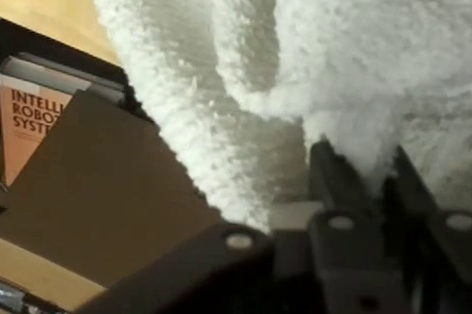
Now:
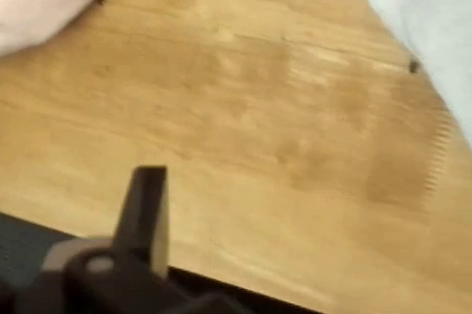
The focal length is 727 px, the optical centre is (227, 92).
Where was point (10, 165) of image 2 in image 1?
out of view
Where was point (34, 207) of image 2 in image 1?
out of view
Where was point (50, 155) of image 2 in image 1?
out of view
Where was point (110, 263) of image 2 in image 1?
on the gripper
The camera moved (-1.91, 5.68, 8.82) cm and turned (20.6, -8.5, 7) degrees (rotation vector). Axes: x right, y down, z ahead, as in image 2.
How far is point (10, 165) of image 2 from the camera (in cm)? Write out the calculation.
Same point in image 1: out of view, so can't triangulate
Estimated depth ~ 44.5 cm
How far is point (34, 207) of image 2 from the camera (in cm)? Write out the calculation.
Same point in image 1: out of view, so can't triangulate
Estimated depth ~ 45.2 cm
